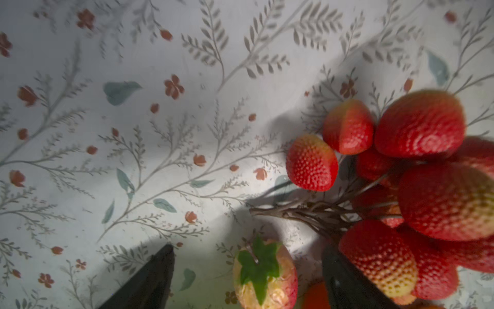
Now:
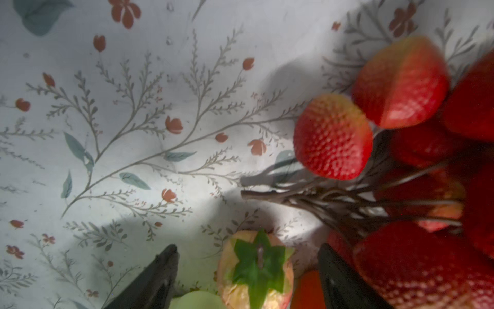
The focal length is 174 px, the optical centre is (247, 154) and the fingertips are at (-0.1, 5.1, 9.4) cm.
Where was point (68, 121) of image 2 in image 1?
[122, 160]
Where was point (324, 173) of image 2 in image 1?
[308, 185]
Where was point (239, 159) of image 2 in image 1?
[247, 183]
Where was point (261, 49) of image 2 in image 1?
[260, 108]
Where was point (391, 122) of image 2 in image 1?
[345, 150]
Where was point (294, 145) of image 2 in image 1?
[287, 169]
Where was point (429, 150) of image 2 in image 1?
[376, 167]
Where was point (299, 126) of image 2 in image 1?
[289, 156]
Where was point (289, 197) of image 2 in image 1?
[286, 211]
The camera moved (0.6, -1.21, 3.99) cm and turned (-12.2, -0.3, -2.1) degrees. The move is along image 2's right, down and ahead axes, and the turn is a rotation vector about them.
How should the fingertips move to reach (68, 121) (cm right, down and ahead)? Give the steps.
In image 1: (122, 160)
Lens distortion: small
Corrected for the turn = (122, 160) rotated by (12.2, 0.3, 2.1) degrees = (122, 118)
Shift in x = 122 − 68 = 54 px
Pixels from centre = 122 − 247 = -125 px
Depth = (focal length × move right − pixels from centre × move ahead) ÷ shift = (174 × 0.6 − (-125) × 3.99) ÷ 54 = (104.4 − (-498.75)) ÷ 54 = 603.15 ÷ 54 = 11.2 cm
Right of the camera = (x − centre x) × depth ÷ focal length = (68 − 247) × 11.2 ÷ 174 = -11.5 cm
Down from the camera = (y − centre y) × depth ÷ focal length = (121 − 154) × 11.2 ÷ 174 = -2.1 cm
Offset = (right, down, depth) − fingertips = (-11.5, -2.1, 11.2) − (-0.1, 5.1, 9.4) = (-11.4, -7.2, 1.8) cm
Between the fingers? no
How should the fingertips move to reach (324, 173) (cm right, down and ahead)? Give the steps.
In image 1: (308, 185)
Lens distortion: small, but non-square pixels can throw off triangulation
Depth ≈ 8.3 cm
Right of the camera = (x − centre x) × depth ÷ focal length = (324 − 247) × 8.3 ÷ 174 = 3.7 cm
Down from the camera = (y − centre y) × depth ÷ focal length = (173 − 154) × 8.3 ÷ 174 = 0.9 cm
Offset = (right, down, depth) − fingertips = (3.7, 0.9, 8.3) − (-0.1, 5.1, 9.4) = (3.8, -4.2, -1.1) cm
Between the fingers? no
